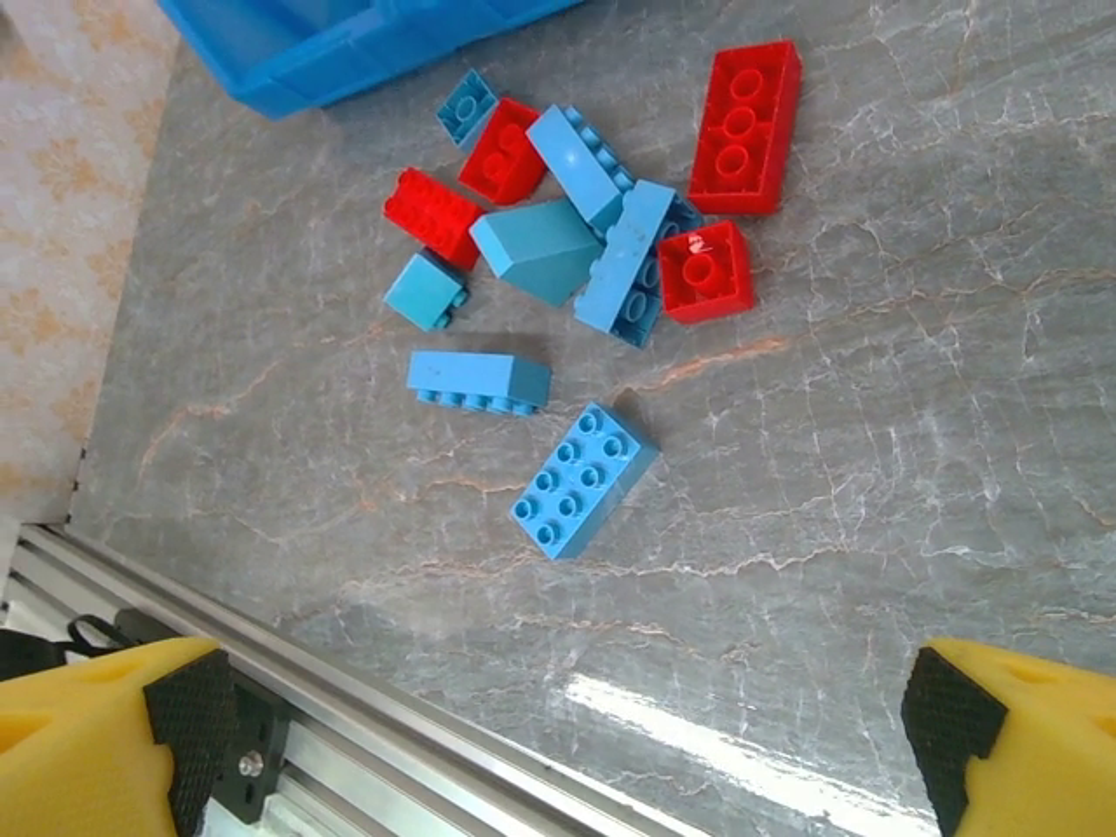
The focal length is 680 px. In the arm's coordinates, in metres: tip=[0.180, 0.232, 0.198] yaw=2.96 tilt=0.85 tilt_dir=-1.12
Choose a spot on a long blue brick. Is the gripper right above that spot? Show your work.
Long blue brick: at (602, 457)
Going straight down, the gripper lands at: (853, 594)
Offset right in the picture ~ -0.091 m
Offset up in the picture ~ 0.053 m
Picture right, in the arm's axes = (cos(yaw), sin(yaw)) = (cos(2.96), sin(2.96)) = (-0.984, 0.181)
Picture up, in the arm's axes = (-sin(yaw), cos(yaw)) = (-0.181, -0.984)
Move = offset right * picture right + offset up * picture up = -0.091 * (-0.984, 0.181) + 0.053 * (-0.181, -0.984) = (0.080, -0.069) m
Target = tip + move = (0.180, 0.232) + (0.080, -0.069) = (0.260, 0.163) m
Distance to move = sqrt(0.080**2 + (-0.069)**2) = 0.106 m
Lined up (within 0.02 m)? 0.106 >= 0.02, so no
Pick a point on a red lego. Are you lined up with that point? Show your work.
Red lego: at (741, 152)
Going straight down, the gripper lands at: (853, 594)
Offset right in the picture ~ -0.024 m
Offset up in the picture ~ 0.170 m
Picture right, in the arm's axes = (cos(yaw), sin(yaw)) = (cos(2.96), sin(2.96)) = (-0.984, 0.181)
Picture up, in the arm's axes = (-sin(yaw), cos(yaw)) = (-0.181, -0.984)
Move = offset right * picture right + offset up * picture up = -0.024 * (-0.984, 0.181) + 0.170 * (-0.181, -0.984) = (-0.007, -0.172) m
Target = tip + move = (0.180, 0.232) + (-0.007, -0.172) = (0.173, 0.060) m
Distance to move = sqrt((-0.007)**2 + (-0.172)**2) = 0.172 m
Lined up (within 0.02 m)? 0.172 >= 0.02, so no
